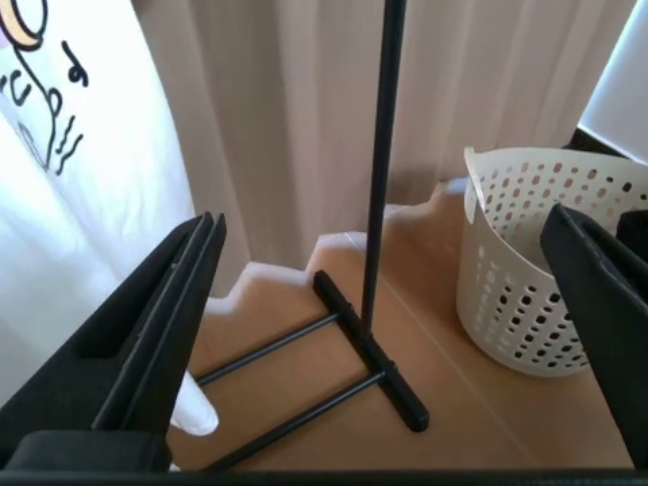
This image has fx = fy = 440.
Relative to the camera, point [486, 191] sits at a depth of 34.5 in.
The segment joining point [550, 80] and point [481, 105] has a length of 9.3 in.
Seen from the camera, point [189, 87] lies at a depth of 25.3 in.
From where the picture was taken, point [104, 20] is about 14.8 in away.
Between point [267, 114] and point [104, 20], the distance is 14.7 in.
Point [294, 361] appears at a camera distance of 35.3 in.
